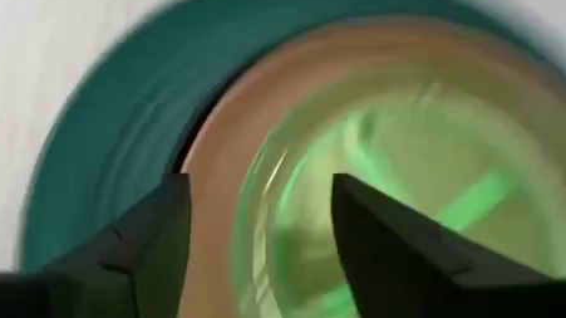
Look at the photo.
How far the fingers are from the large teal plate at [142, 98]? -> approx 93 millimeters
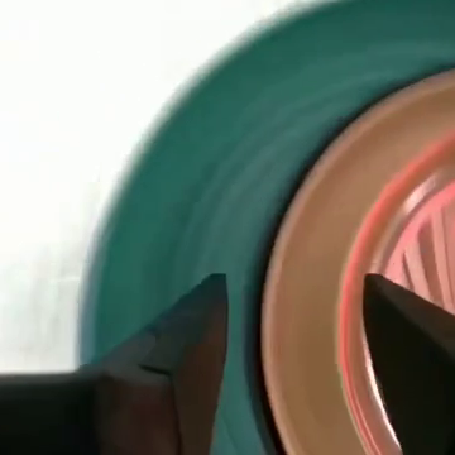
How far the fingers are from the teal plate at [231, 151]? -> approx 70 millimeters
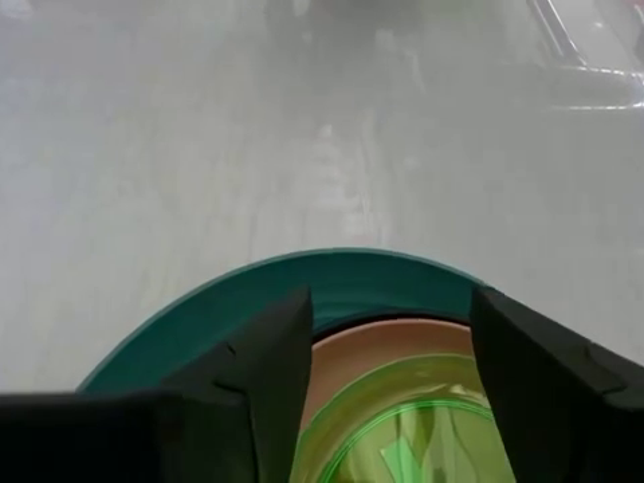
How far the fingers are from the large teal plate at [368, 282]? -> approx 108 millimeters
